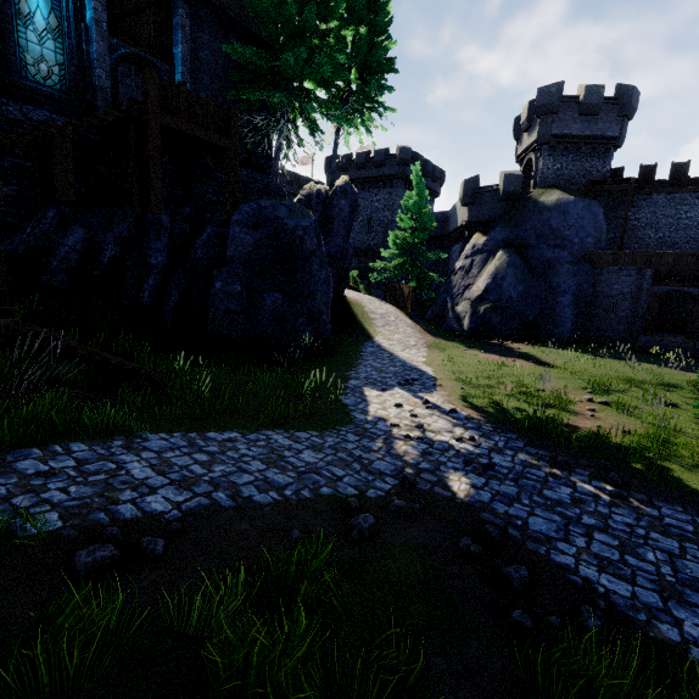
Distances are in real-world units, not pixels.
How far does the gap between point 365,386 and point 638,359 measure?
51.4ft

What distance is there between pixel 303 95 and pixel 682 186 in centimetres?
2813

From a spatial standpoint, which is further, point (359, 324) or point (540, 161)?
point (540, 161)

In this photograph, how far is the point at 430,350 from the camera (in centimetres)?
1962

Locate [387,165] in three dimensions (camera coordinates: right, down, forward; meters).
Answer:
(4.30, -20.57, 43.45)

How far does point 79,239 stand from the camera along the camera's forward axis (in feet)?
38.5

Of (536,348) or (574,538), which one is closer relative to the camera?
(574,538)

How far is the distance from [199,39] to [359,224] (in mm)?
31965

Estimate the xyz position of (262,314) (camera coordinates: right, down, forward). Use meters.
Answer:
(-3.43, -1.37, 15.48)

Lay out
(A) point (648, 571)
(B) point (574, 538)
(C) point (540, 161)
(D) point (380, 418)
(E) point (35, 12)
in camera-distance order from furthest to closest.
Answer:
(C) point (540, 161), (E) point (35, 12), (D) point (380, 418), (B) point (574, 538), (A) point (648, 571)

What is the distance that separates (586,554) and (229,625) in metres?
4.67

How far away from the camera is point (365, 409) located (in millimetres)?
10557

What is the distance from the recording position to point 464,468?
7510 mm

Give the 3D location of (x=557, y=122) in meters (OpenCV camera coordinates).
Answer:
(14.80, -16.17, 27.48)

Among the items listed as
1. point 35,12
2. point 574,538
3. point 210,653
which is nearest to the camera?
point 210,653

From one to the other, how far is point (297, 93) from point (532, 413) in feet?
50.0

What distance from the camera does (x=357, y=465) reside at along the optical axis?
7.14 metres

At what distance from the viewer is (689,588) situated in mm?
4690

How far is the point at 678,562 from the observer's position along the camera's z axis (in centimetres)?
515

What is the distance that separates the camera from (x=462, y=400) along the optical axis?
11.9 m

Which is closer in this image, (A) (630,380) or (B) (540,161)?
(A) (630,380)

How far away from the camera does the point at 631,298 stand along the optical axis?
77.9 ft

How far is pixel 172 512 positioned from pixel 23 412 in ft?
10.1
